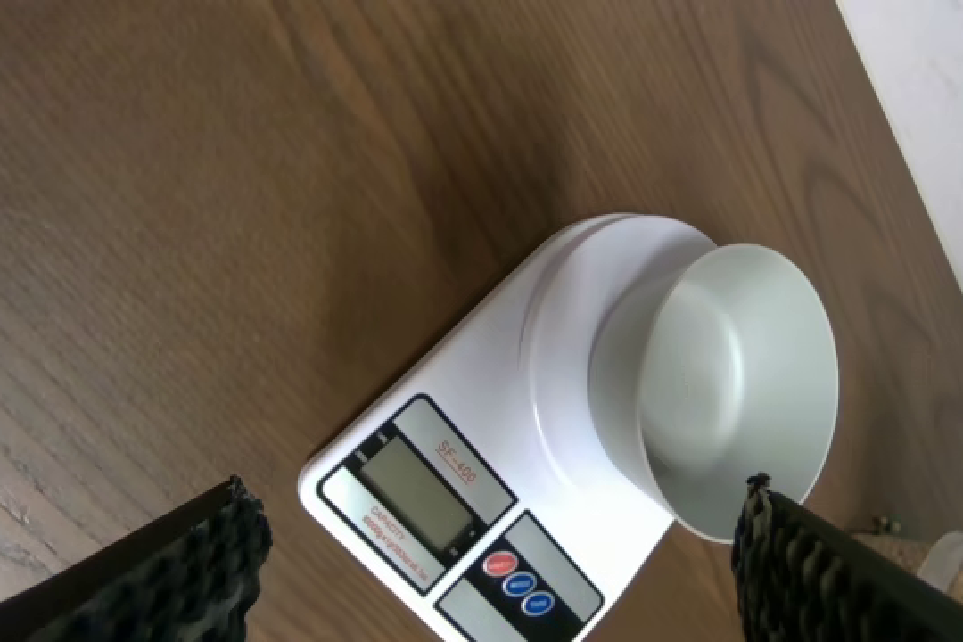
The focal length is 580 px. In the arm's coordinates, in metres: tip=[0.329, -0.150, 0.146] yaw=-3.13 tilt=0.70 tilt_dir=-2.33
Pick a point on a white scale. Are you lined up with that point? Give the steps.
White scale: at (468, 489)
Spot straight below the gripper: (301, 411)
Error right in the image: about 0.064 m
Error up in the image: about -0.034 m
Image right, in the arm's axes = (cos(yaw), sin(yaw)) = (cos(-3.13), sin(-3.13)) = (-1.000, -0.012)
Image up, in the arm's axes = (-sin(yaw), cos(yaw)) = (0.012, -1.000)
Move = error right * image right + error up * image up = 0.064 * (-1.000, -0.012) + (-0.034) * (0.012, -1.000) = (-0.064, 0.033) m
New position = tip + move = (0.329, -0.150) + (-0.064, 0.033) = (0.265, -0.117) m
Distance to move = sqrt((-0.064)^2 + 0.033^2) = 0.072 m
Lined up (within 0.02 m)? 0.072 >= 0.02, so no
